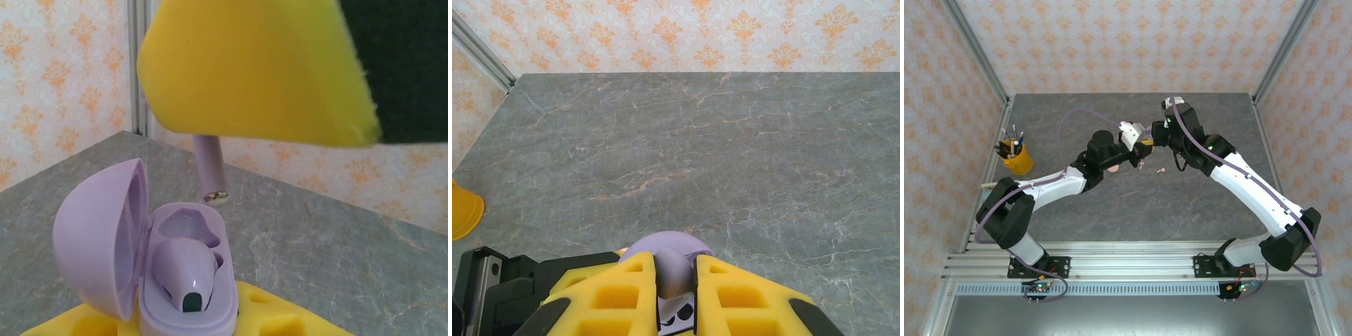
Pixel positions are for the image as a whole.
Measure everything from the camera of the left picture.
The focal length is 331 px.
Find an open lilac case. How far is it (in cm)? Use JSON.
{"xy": [188, 318], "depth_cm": 5.9}
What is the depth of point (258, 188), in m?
0.581
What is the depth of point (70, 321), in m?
0.068
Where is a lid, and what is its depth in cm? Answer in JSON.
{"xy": [98, 239], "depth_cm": 5.8}
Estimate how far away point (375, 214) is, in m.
0.534
